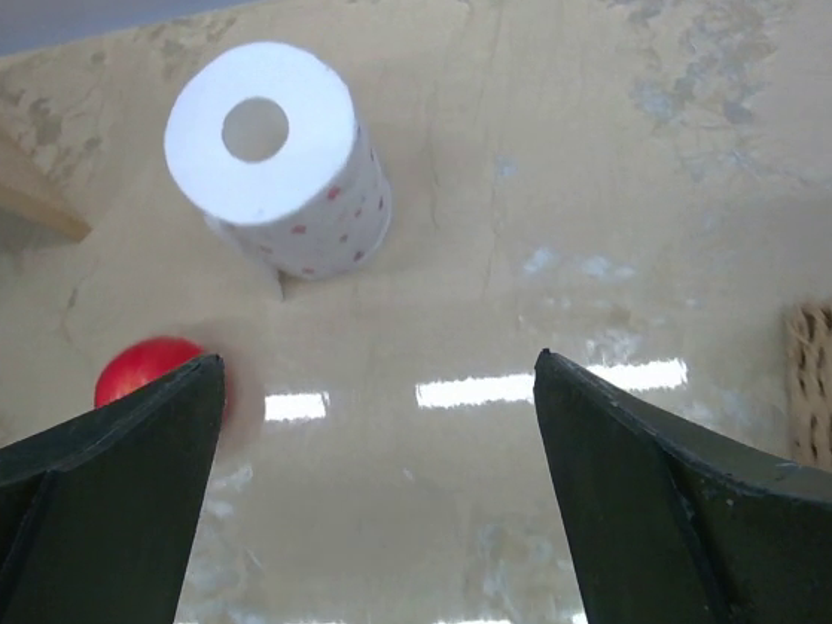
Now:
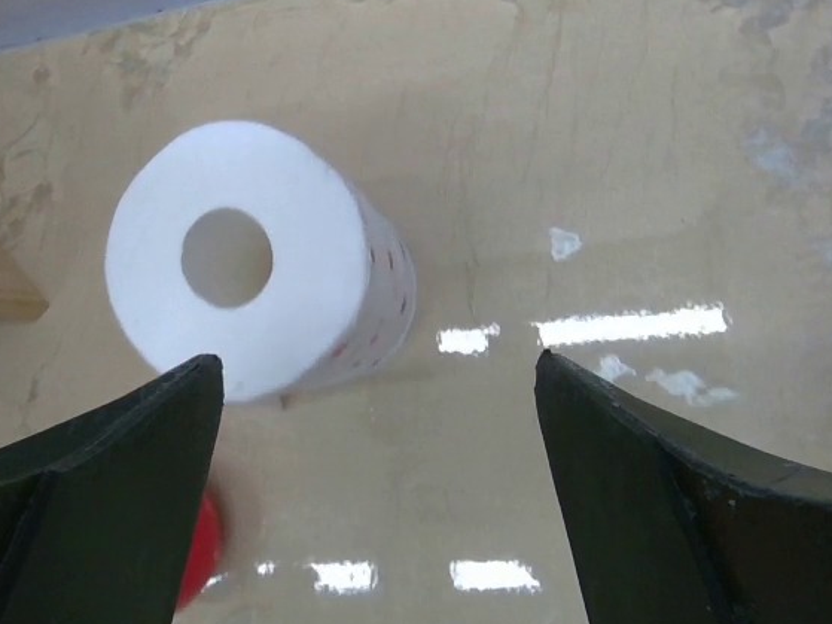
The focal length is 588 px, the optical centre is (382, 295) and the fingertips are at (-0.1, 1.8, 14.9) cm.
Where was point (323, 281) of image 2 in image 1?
[323, 140]
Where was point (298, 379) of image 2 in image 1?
[302, 207]
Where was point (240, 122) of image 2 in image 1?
[267, 42]
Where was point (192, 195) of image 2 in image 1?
[232, 90]
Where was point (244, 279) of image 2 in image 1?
[266, 146]
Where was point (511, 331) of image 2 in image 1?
[464, 234]
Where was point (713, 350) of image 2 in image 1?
[617, 239]
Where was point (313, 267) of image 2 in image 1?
[316, 131]
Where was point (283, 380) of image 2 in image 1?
[291, 206]
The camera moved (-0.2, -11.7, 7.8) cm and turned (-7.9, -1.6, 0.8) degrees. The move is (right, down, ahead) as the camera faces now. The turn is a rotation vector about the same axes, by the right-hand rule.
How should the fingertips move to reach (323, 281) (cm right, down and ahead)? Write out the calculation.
In image 1: (323, 140)
Lens distortion: small
Without the rotation = (323, 140) rotated by (7.9, 1.6, -0.8) degrees = (334, 51)
Shift in y = 51 - 281 = -230 px
Pixels from centre = 51 - 295 = -244 px
Depth = (focal length * move down - pixels from centre * move ahead) / shift = (588 * (-11.7) - (-244) * 7.8) / (-230) = (-6879.6 - (-1903.2)) / (-230) = -4976.4 / (-230) = 21.6 cm
Right of the camera = (x - centre x) * depth / focal length = (323 - 382) * 21.6 / 588 = -2.2 cm
Down from the camera = (y - centre y) * depth / focal length = (281 - 295) * 21.6 / 588 = -0.5 cm
From the fingertips = (right, down, depth) - fingertips = (-2.2, -0.5, 21.6) - (-0.1, 1.8, 14.9) = (-2.1, -2.3, 6.7) cm
Between the fingers? no
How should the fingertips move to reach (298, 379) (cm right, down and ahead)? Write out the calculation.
In image 1: (302, 207)
Lens distortion: small
Without the rotation = (302, 207) rotated by (7.9, 1.6, -0.8) degrees = (315, 123)
Shift in y = 123 - 379 = -256 px
Pixels from centre = 123 - 295 = -172 px
Depth = (focal length * move down - pixels from centre * move ahead) / shift = (588 * (-11.7) - (-172) * 7.8) / (-256) = (-6879.6 - (-1341.6)) / (-256) = -5538 / (-256) = 21.6 cm
Right of the camera = (x - centre x) * depth / focal length = (298 - 382) * 21.6 / 588 = -3.1 cm
Down from the camera = (y - centre y) * depth / focal length = (379 - 295) * 21.6 / 588 = 3.1 cm
From the fingertips = (right, down, depth) - fingertips = (-3.1, 3.1, 21.6) - (-0.1, 1.8, 14.9) = (-3.0, 1.3, 6.7) cm
Between the fingers? no
